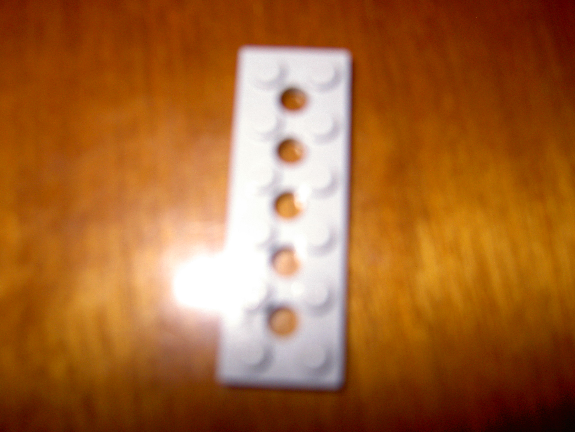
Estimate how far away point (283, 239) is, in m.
0.076
